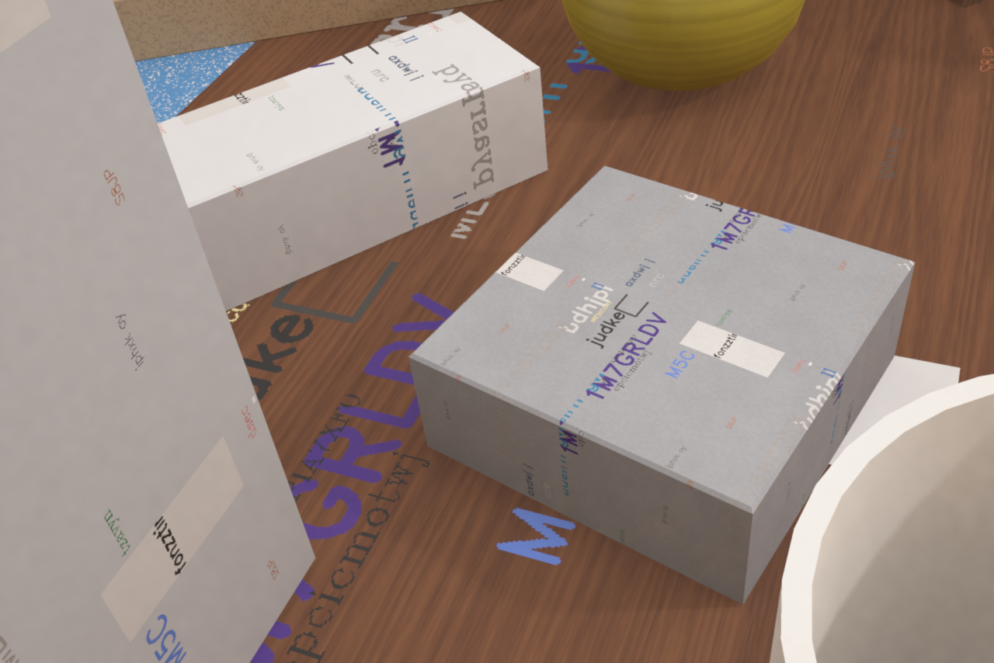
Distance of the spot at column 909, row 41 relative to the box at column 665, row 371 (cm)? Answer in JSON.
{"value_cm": 21.2}
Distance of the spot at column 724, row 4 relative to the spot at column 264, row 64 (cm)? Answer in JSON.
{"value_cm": 17.9}
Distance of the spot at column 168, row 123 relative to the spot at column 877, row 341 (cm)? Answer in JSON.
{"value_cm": 19.9}
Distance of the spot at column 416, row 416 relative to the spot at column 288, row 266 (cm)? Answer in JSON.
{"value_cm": 6.7}
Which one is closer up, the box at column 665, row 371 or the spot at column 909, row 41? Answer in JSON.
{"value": "box at column 665, row 371"}
